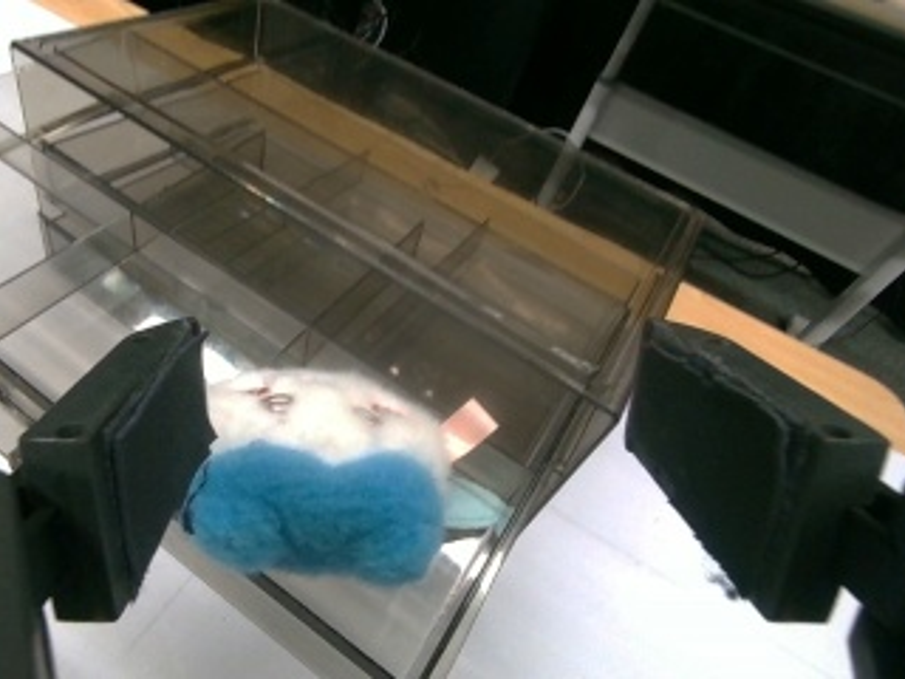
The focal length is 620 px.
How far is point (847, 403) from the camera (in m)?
0.375
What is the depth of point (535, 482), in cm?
14.4
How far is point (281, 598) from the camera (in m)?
0.118
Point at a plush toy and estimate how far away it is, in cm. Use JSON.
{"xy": [318, 488], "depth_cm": 12.0}
